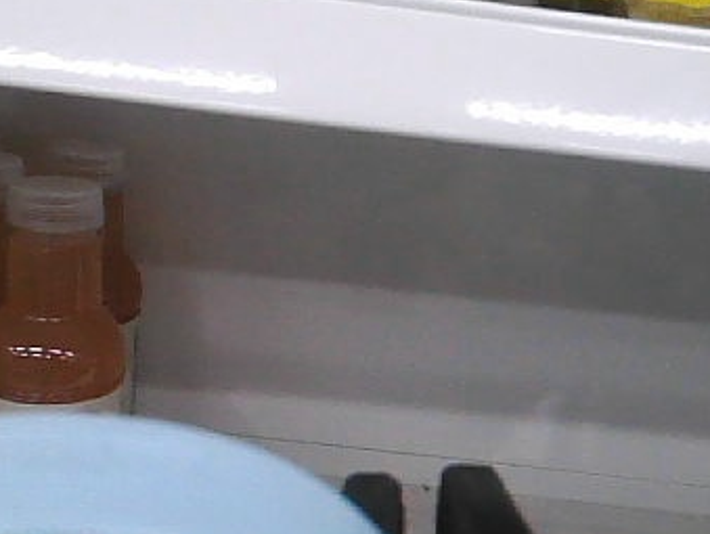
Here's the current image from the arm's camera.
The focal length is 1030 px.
**Question:** Need depth of the basket at (95, 499) from the camera.
**Answer:** Maybe 8.5 centimeters.

**Question:** i need the depth for the spot at (348, 468)
**Answer:** The depth is 63.6 centimeters.

**Question:** Would you say the spot at (526, 172) lies more than 40 centimeters from where the camera is? Write 1 for yes and 0 for no.
**Answer:** 1

**Question:** Give me the depth of the spot at (432, 336).
**Answer:** The spot at (432, 336) sits about 64.2 centimeters away.

**Question:** Depth to the spot at (369, 264), please.
**Answer:** The camera is 63.1 centimeters from the spot at (369, 264).

